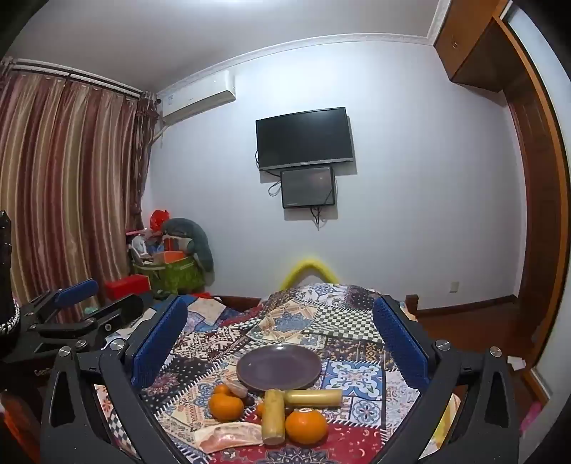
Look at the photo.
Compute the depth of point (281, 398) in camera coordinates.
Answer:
300 mm
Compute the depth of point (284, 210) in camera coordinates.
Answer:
1718 mm
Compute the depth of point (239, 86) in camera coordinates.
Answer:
1676 mm
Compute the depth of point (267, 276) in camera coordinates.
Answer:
1832 mm
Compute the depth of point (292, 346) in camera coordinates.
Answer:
534 mm
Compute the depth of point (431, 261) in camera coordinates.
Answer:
1425 mm
